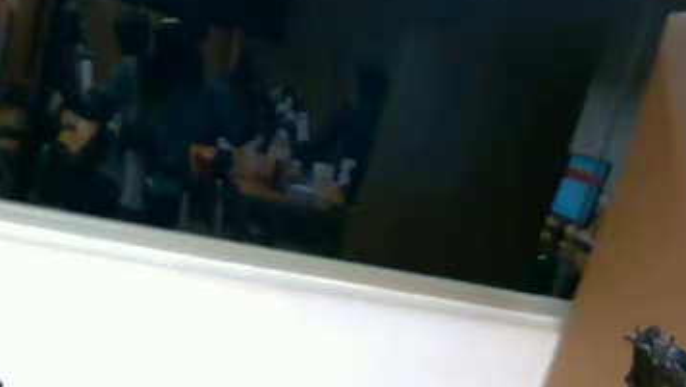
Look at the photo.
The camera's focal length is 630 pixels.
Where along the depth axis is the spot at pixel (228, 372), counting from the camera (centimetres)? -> 72.8
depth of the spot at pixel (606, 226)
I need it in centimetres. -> 79.3
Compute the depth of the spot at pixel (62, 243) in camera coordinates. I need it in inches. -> 25.2
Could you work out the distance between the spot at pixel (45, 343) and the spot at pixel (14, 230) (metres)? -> 0.131
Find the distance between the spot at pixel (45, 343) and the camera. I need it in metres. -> 0.660
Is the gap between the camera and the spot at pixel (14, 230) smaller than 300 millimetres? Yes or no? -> no
